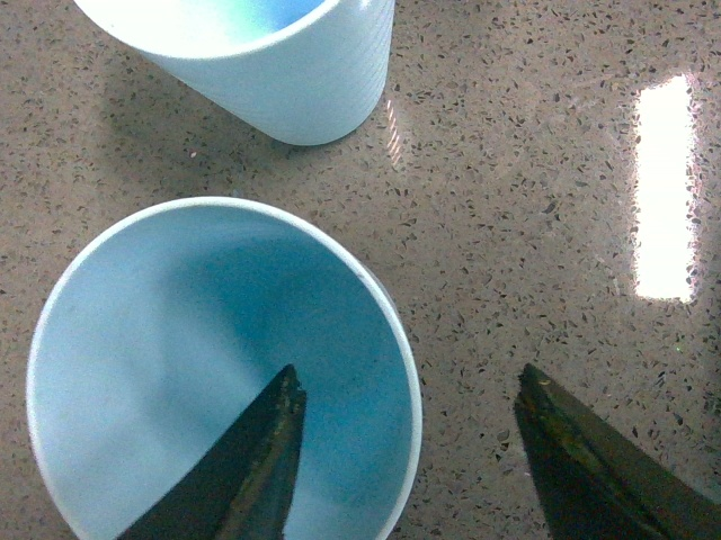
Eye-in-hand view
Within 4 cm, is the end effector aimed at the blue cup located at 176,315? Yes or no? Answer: no
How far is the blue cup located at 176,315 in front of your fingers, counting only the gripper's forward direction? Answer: 3.2 cm
